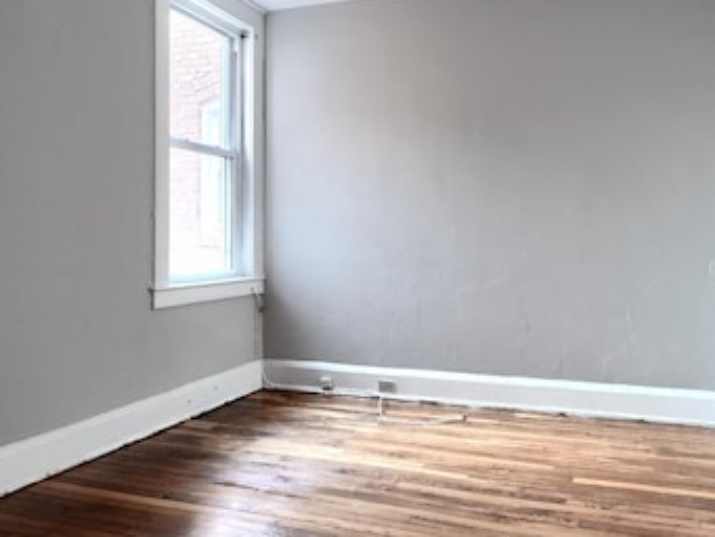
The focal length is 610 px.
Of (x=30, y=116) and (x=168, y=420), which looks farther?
(x=168, y=420)

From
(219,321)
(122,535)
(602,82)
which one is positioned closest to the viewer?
(122,535)

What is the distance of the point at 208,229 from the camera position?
4130 millimetres

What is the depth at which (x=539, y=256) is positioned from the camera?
143 inches

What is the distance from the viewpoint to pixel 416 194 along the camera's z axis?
3946 mm

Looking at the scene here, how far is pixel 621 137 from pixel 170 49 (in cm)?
273

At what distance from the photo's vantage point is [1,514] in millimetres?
2586

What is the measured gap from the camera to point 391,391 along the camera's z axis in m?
4.07

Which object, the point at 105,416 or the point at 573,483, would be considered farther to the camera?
the point at 105,416

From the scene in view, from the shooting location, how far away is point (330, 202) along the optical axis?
421cm

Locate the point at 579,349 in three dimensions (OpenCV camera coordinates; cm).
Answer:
(135, 48, 357)

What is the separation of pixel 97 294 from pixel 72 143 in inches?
29.0

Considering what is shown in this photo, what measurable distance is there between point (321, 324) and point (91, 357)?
5.05 ft

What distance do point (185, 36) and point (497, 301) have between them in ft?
8.44

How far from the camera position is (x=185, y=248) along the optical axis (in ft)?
12.7

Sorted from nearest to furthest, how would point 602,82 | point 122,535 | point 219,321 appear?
point 122,535
point 602,82
point 219,321

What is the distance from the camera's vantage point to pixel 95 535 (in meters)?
2.37

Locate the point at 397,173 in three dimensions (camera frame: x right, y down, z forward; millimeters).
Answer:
(279, -641, 3989)

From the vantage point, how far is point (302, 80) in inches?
166

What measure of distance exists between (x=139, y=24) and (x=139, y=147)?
2.16 feet

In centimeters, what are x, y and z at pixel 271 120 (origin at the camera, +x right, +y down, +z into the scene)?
(-59, -106, 433)

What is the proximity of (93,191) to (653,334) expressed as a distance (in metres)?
3.10

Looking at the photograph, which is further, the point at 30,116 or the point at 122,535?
the point at 30,116
